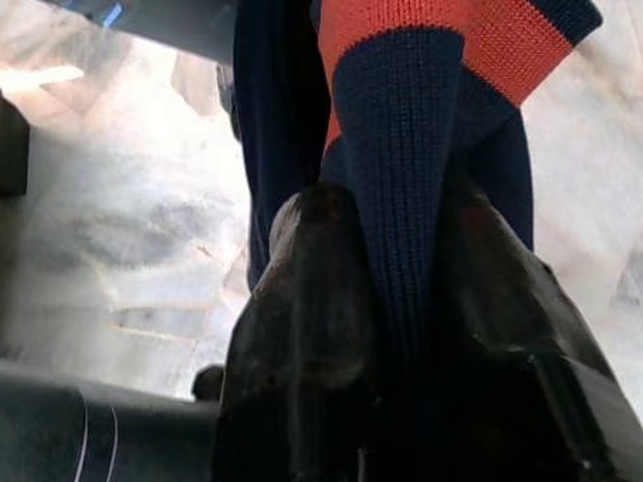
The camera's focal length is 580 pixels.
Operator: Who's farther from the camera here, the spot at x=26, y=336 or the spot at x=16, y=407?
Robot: spot at x=26, y=336
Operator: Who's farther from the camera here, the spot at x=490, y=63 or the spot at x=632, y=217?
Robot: spot at x=632, y=217
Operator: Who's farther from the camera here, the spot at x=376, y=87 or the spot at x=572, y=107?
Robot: spot at x=572, y=107
